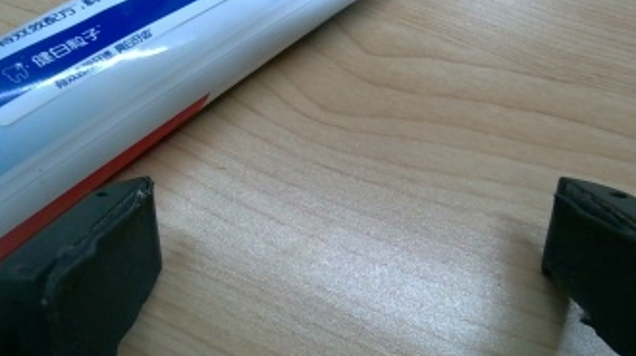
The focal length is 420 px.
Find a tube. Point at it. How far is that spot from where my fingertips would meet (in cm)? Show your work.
Where the fingertips would meet: at (346, 195), depth ≈ 11.2 cm
Tube: at (116, 47), depth ≈ 9.5 cm
Forward = object depth − fingertip depth = 9.5 − 11.2 = -1.7 cm
Right of the fingertips ≈ -5.4 cm
Down from the fingertips ≈ -3.5 cm
Distance = √(forward² + right² + down²) = √((-1.7)² + (-5.4)² + (-3.5)²) = 6.7 cm
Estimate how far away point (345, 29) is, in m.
0.134
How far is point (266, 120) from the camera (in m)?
0.119
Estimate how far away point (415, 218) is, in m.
0.105
